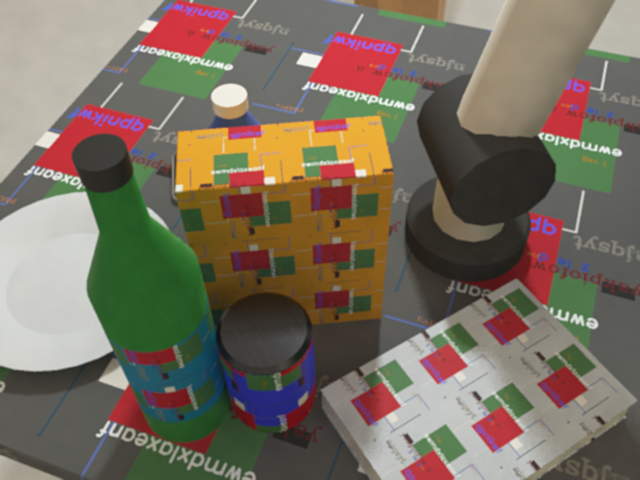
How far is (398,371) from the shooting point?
601mm

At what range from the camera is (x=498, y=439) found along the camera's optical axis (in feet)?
1.840

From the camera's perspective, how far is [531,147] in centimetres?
57.8

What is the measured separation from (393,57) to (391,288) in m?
0.373

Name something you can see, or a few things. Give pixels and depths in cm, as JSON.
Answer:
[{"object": "can", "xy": [268, 360], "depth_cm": 52.0}, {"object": "box", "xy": [290, 213], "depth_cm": 54.3}]

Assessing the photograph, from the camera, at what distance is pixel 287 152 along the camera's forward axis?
537 millimetres

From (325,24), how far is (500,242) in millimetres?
455

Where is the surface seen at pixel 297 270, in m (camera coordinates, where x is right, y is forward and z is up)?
(-0.019, 0.600, -0.026)

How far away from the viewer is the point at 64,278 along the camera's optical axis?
27.69 inches

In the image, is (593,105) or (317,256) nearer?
(317,256)

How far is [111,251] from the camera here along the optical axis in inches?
16.93

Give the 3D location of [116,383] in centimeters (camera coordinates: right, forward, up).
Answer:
(-18.3, 63.3, -12.9)

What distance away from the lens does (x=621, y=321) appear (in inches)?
26.20

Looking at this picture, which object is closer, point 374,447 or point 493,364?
point 374,447

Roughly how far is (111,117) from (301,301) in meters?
0.388

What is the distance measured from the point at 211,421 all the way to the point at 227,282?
11.7cm

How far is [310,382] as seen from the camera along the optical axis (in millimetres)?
574
